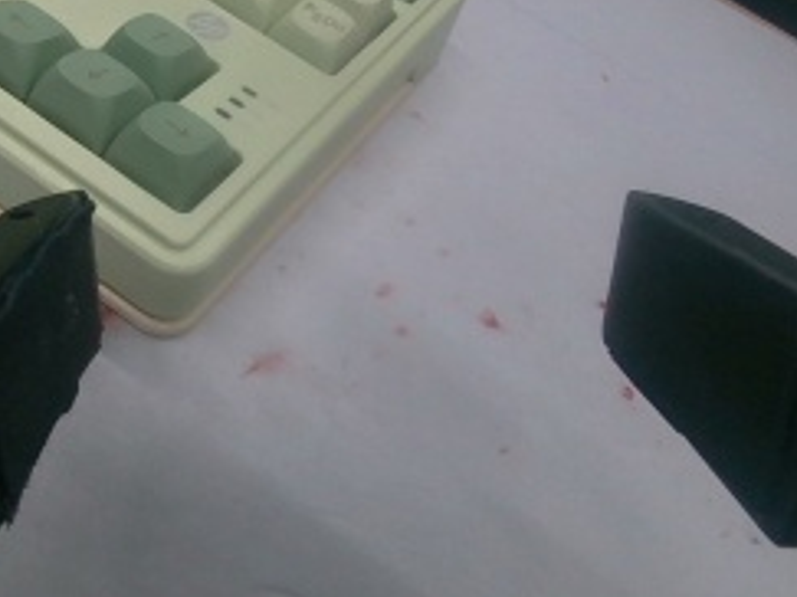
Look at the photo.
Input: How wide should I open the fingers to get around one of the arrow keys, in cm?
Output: Maybe 1.7 cm.
